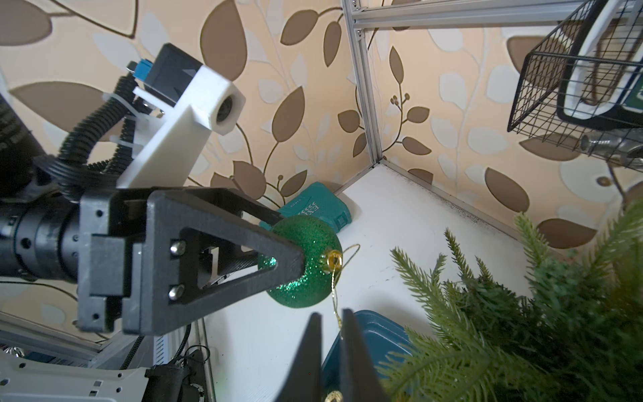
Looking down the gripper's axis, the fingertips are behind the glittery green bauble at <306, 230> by 52mm.
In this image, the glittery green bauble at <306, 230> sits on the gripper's left.
